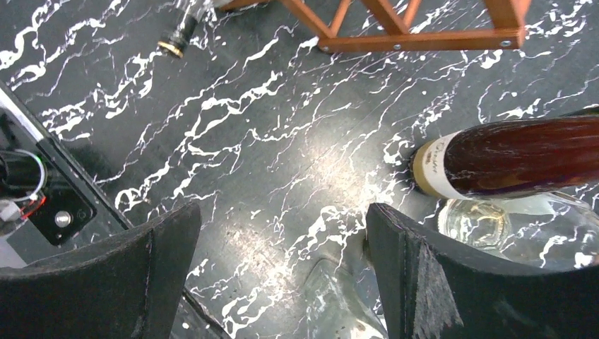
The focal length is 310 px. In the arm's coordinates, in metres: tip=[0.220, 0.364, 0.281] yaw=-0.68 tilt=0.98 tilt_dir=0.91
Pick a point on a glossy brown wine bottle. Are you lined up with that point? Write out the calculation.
Glossy brown wine bottle: at (506, 159)
Going straight down, the gripper lands at: (295, 205)
Gap right in the picture ≈ 0.169 m
Gap up in the picture ≈ 0.036 m
Picture right, in the arm's axes = (cos(yaw), sin(yaw)) = (cos(-0.68), sin(-0.68)) = (0.778, -0.629)
Picture up, in the arm's axes = (-sin(yaw), cos(yaw)) = (0.629, 0.778)
Move = gap right · picture right + gap up · picture up = 0.169 · (0.778, -0.629) + 0.036 · (0.629, 0.778) = (0.154, -0.078) m
Target = tip + move = (0.220, 0.364) + (0.154, -0.078) = (0.374, 0.286) m
Length of the move = √(0.154² + (-0.078)²) = 0.173 m
Lined up (within 0.02 m)? 0.173 ≥ 0.02, so no
